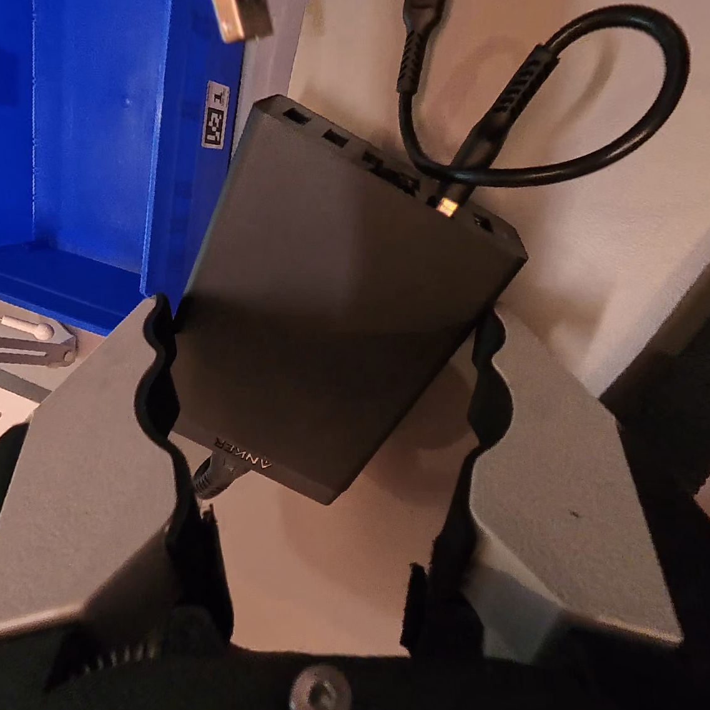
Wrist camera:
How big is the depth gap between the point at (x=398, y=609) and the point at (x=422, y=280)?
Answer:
81 millimeters
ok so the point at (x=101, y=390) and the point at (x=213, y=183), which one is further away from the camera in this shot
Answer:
the point at (x=213, y=183)
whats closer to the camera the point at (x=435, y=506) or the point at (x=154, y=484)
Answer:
the point at (x=154, y=484)
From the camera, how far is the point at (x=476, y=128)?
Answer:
112 millimeters
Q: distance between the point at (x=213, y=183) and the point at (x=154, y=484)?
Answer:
317 millimeters
